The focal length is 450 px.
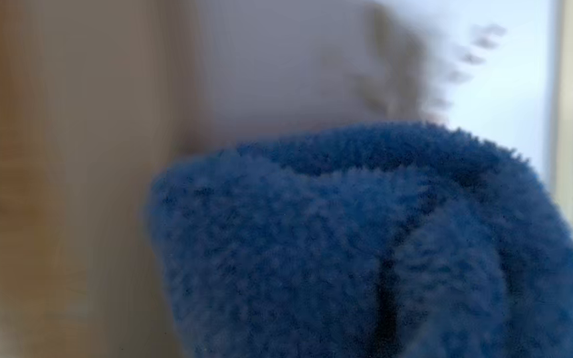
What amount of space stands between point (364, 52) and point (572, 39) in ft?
0.195

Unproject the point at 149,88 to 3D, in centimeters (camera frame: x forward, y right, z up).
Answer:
(8.8, -2.5, 1.6)

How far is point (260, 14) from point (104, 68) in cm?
3.0

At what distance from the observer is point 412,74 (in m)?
0.099

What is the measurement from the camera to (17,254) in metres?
0.097

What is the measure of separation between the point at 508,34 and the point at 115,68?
0.089 metres

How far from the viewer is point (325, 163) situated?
83 mm

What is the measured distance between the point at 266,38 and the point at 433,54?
0.130ft

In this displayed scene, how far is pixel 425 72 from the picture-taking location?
100mm

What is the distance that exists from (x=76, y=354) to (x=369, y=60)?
86 mm

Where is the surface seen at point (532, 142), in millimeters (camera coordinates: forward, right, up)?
(113, 67, 9)

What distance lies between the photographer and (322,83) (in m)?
0.095

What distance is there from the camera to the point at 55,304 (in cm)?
10.1

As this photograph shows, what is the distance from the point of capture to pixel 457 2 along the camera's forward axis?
0.320ft

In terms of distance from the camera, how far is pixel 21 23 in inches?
3.37

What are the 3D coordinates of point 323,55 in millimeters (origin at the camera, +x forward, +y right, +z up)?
(94, 8, 25)

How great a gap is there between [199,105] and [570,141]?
98 mm

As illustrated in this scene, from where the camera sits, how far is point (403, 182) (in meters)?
0.076
